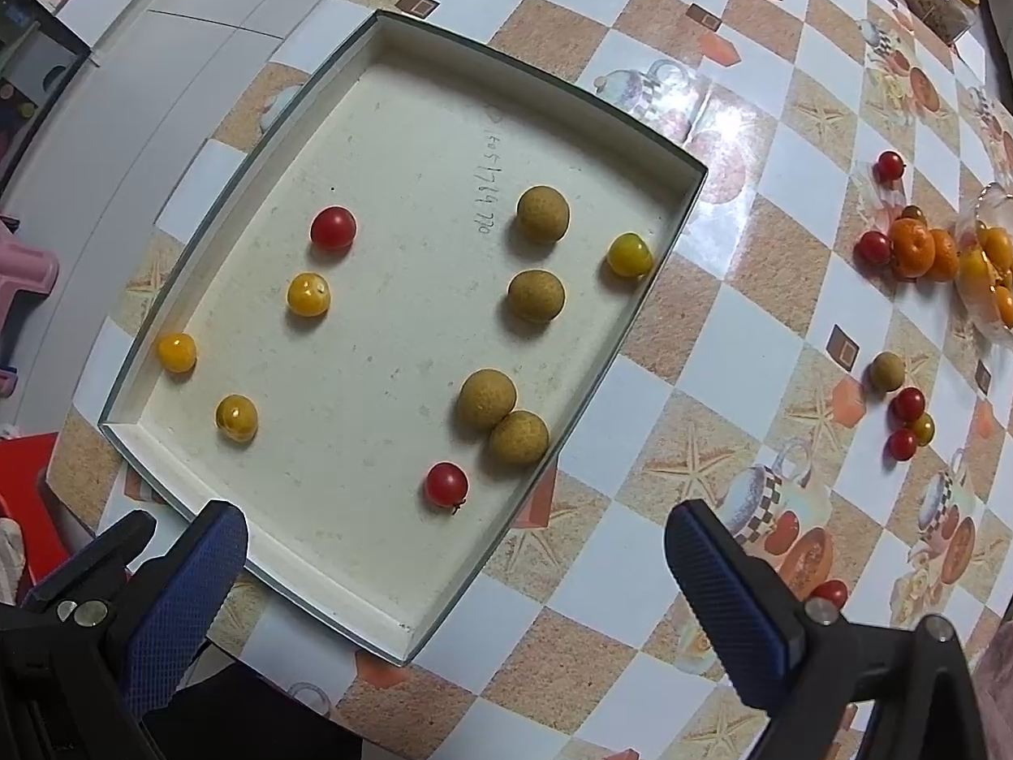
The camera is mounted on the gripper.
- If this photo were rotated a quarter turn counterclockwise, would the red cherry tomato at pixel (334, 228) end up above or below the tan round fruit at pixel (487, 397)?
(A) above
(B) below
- (B) below
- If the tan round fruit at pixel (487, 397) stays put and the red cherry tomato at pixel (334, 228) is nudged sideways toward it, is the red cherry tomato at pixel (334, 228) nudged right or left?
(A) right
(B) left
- (A) right
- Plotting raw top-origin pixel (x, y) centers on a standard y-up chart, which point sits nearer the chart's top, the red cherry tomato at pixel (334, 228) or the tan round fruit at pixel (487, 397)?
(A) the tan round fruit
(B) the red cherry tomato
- (A) the tan round fruit
